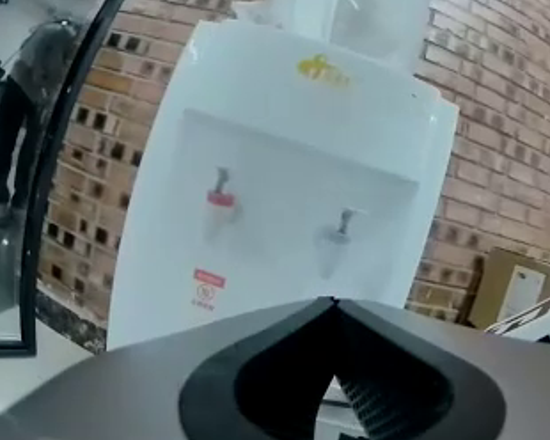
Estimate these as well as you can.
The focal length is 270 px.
Question: What distance is the spot at column 458, row 252 from the camera at? Round it.
Answer: About 63 centimeters.

Question: the spot at column 378, row 190 further from lens than the spot at column 353, row 48
Answer: No.

Question: distance between the spot at column 353, row 48 and the spot at column 329, row 160? Round it.
Answer: About 17 centimeters.

Question: Camera-to-spot at column 329, row 160 range? Round it.
Answer: About 23 centimeters.

Question: Where along the depth axis is the spot at column 511, row 380, counting from the camera? Round it.
Answer: About 4 centimeters.

Question: Distance of the spot at column 382, row 203 from the lens? Round it.
Answer: About 24 centimeters.

